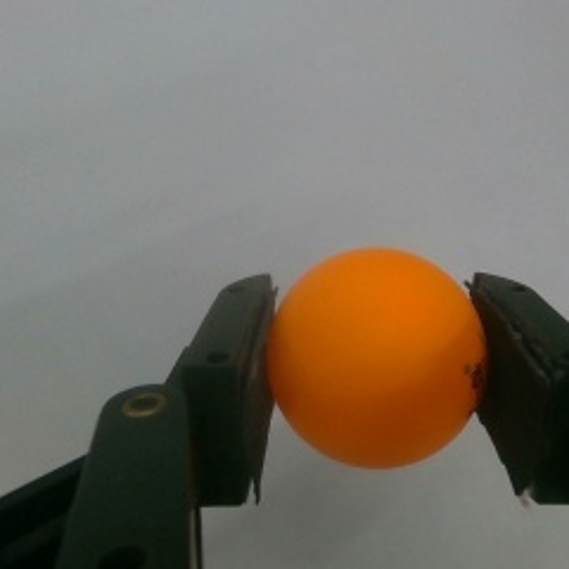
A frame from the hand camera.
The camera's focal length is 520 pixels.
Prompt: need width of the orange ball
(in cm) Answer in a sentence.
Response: To fit around the orange ball, the fingers should spread 3.6 centimetres.

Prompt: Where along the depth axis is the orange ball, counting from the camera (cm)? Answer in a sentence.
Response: The depth of the orange ball is 7.9 centimetres.

